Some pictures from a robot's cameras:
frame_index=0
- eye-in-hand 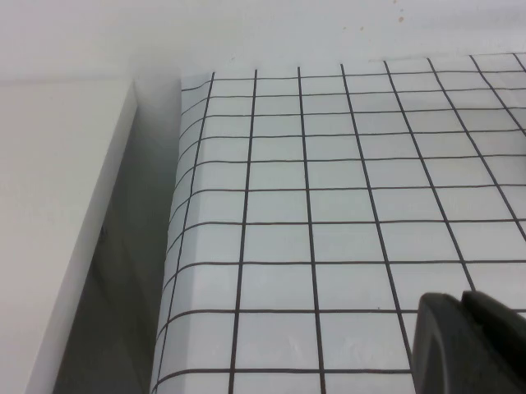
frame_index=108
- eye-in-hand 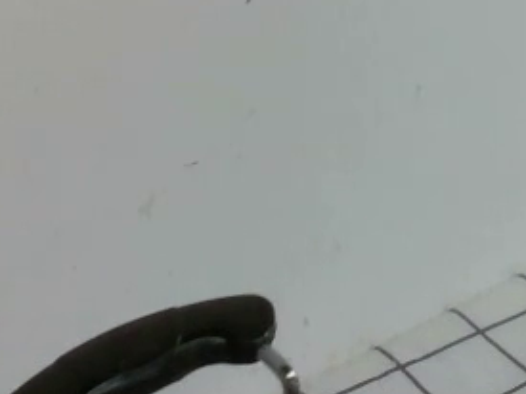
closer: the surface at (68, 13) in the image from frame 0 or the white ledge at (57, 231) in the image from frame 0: The white ledge at (57, 231) in the image from frame 0.
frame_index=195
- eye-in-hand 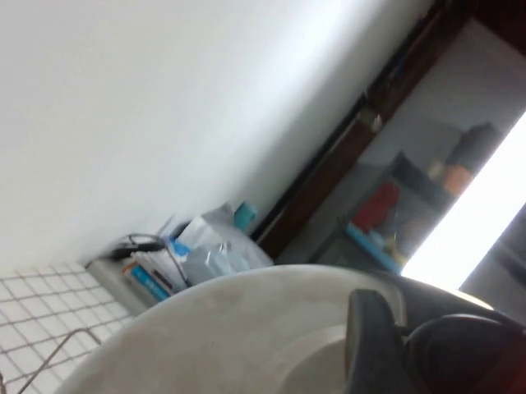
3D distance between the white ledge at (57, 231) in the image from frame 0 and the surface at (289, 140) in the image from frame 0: 8.1 in.
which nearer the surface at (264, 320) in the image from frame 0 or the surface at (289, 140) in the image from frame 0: The surface at (264, 320) in the image from frame 0.
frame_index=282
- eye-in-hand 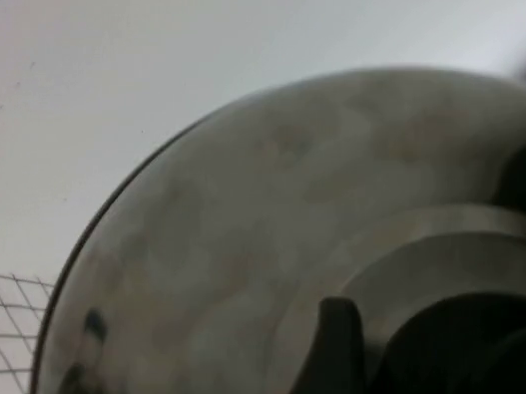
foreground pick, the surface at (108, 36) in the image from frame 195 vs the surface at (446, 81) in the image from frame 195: The surface at (108, 36) in the image from frame 195.
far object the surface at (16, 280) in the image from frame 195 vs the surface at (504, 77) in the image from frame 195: The surface at (504, 77) in the image from frame 195.
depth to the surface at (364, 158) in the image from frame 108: 19.3 in.
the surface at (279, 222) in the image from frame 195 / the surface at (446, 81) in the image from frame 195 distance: 48.9 in.
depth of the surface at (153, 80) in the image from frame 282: 21.4 in.
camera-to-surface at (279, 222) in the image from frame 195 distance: 109.8 in.
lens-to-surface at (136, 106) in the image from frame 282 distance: 21.9 in.
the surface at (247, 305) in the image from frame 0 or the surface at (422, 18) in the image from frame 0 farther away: The surface at (422, 18) in the image from frame 0.
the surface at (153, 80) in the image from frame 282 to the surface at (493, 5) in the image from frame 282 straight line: 20.1 in.
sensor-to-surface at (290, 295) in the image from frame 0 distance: 12.3 in.
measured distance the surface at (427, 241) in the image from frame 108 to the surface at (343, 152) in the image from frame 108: 3.4 in.
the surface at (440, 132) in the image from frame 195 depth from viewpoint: 110.4 in.
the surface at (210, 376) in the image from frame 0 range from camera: 10.7 in.
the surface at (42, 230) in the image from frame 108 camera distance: 15.8 in.
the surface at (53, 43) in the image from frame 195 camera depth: 19.9 in.
